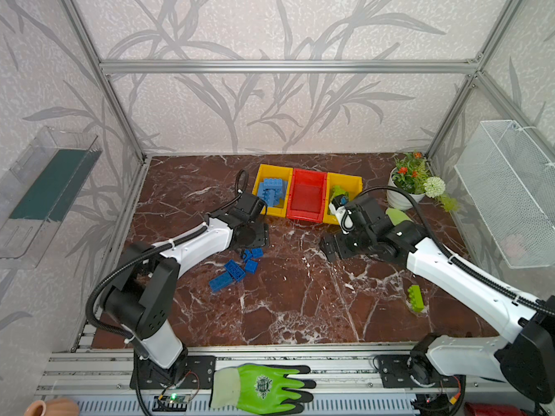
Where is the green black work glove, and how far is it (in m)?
(257, 388), 0.715 m
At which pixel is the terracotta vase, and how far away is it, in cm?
(49, 412), 61.5 cm
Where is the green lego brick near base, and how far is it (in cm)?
(415, 296), 84.2 cm
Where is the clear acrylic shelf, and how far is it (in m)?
(9, 229), 0.649 m
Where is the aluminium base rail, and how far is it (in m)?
(87, 372), 0.761 m
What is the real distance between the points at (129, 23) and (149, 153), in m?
0.517
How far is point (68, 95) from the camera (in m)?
0.856
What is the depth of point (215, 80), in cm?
101.8
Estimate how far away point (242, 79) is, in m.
1.017
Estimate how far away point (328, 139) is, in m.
1.222
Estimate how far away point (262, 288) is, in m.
0.893
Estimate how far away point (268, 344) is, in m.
0.798
